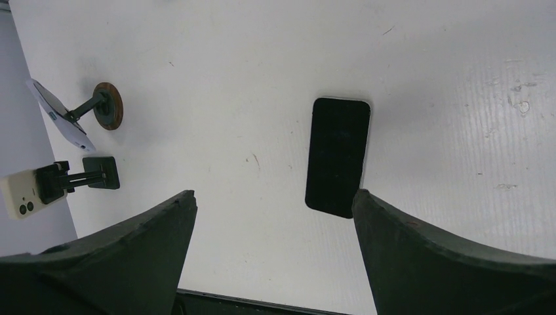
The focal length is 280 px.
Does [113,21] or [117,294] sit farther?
[113,21]

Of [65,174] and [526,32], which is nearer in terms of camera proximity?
[526,32]

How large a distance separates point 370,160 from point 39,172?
57.0 cm

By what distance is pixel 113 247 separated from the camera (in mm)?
79

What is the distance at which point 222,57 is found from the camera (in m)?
0.41

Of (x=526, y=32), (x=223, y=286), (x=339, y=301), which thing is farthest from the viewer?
(x=223, y=286)

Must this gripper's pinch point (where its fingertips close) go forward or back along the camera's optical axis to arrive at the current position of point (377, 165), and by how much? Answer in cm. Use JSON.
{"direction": "forward", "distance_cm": 17.9}

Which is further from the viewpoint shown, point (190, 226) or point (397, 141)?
point (397, 141)

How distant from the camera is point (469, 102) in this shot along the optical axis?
0.27 metres

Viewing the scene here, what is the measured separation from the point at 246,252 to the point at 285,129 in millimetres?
216

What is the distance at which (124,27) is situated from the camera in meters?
0.49

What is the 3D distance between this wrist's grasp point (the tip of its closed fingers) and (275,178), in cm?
25.2

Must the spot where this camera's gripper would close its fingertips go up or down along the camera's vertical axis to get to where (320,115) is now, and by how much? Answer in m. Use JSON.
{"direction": "up", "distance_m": 0.072}

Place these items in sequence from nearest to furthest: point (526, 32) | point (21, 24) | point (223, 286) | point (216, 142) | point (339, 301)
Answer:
1. point (526, 32)
2. point (339, 301)
3. point (216, 142)
4. point (223, 286)
5. point (21, 24)

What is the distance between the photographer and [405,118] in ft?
1.00

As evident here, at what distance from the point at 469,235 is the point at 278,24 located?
32.6cm

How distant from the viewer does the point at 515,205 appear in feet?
0.89

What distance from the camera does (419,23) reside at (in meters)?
0.28

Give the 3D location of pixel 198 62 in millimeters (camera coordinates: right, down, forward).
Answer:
(-121, -148, 429)

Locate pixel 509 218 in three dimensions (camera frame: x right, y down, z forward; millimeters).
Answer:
(228, 57, 276)

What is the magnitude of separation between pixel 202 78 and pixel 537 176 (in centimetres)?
41.9

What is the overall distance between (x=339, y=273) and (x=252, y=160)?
0.20m

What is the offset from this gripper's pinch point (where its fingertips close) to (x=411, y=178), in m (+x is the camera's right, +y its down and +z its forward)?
(0.149, 0.003, 0.164)

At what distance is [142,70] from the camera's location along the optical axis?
19.42 inches

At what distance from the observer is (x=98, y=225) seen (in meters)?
0.68

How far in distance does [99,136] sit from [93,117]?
0.139 feet

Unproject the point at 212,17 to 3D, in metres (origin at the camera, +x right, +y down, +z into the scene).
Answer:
(-0.094, -0.202, 0.400)
